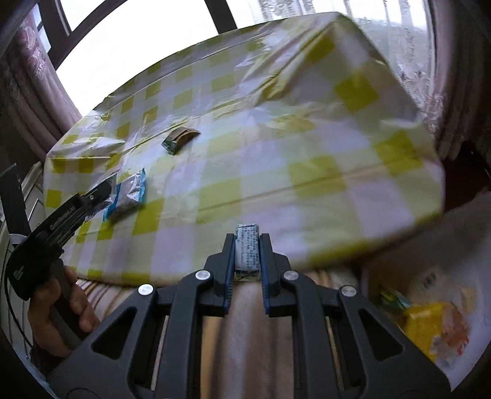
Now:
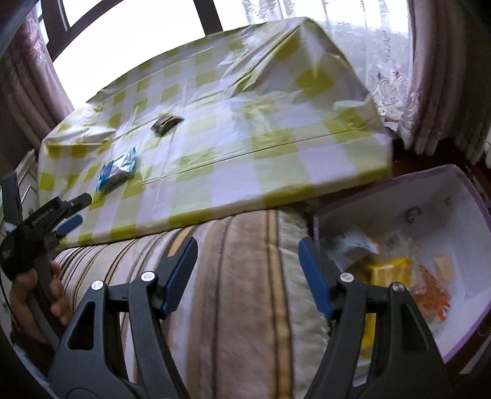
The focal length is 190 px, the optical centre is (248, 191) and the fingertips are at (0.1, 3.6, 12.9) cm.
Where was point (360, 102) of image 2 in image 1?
[410, 123]
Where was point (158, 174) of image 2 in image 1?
[173, 208]
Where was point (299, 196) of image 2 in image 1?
[352, 253]
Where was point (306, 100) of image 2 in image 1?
[347, 115]
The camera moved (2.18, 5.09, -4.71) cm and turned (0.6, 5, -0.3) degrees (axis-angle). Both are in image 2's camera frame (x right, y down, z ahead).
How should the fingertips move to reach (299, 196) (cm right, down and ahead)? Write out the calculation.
Same point in image 1: (352, 253)
Lens distortion: too large to triangulate
Depth ~ 19.6 cm
Right of the camera ~ 5.5 cm
Down from the camera ~ 0.5 cm
Offset = (right, down, depth) - fingertips = (5.5, 0.5, 19.6) - (0.1, 3.6, 12.9) = (5.4, -3.1, 6.7) cm
Between the fingers? no
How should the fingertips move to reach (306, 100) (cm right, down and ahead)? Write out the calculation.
Same point in image 1: (347, 115)
Lens distortion: too large to triangulate
Depth ~ 28.4 cm
Right of the camera ~ 9.8 cm
Down from the camera ~ -15.5 cm
Offset = (right, down, depth) - fingertips = (9.8, -15.5, 28.4) - (0.1, 3.6, 12.9) = (9.7, -19.1, 15.5) cm
Between the fingers? no
